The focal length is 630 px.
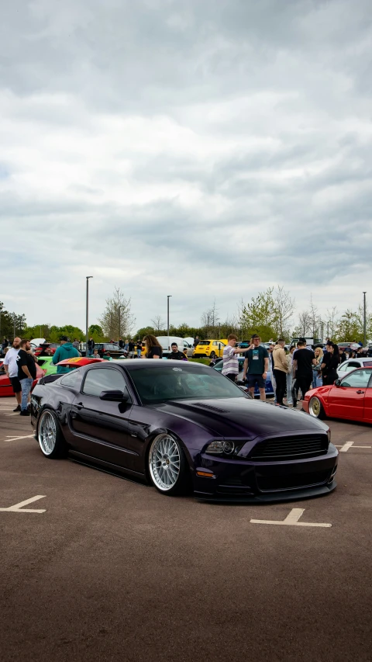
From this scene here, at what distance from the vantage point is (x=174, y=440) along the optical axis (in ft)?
19.2

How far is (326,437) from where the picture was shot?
20.1 feet

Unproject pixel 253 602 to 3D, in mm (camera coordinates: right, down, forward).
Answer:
(366, 1480, 3449)

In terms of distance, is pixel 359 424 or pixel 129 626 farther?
pixel 359 424

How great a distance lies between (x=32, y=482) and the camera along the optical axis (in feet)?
21.9

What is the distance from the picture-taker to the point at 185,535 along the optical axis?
4.73m

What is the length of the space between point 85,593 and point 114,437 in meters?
3.13

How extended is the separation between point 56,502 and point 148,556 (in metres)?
1.80

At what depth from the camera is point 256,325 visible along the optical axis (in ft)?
183

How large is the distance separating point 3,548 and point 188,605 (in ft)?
5.43

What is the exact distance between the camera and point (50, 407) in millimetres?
8133

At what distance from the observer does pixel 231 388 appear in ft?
24.5

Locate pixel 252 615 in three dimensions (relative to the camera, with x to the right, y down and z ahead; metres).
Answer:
(0.34, 1.48, 3.28)

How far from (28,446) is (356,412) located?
585cm

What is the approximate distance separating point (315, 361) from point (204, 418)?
36.6ft

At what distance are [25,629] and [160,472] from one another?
2968 millimetres

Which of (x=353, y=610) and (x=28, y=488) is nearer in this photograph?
(x=353, y=610)

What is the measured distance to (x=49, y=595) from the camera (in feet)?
11.7

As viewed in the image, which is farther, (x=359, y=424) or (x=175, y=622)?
(x=359, y=424)

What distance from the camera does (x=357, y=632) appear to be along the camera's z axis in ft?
10.1

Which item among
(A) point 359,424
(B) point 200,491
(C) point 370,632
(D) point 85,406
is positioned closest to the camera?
(C) point 370,632

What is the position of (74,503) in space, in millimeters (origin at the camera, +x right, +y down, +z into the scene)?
(-1013, 1567, 5758)

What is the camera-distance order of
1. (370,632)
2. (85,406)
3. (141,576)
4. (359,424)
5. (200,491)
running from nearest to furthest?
(370,632), (141,576), (200,491), (85,406), (359,424)
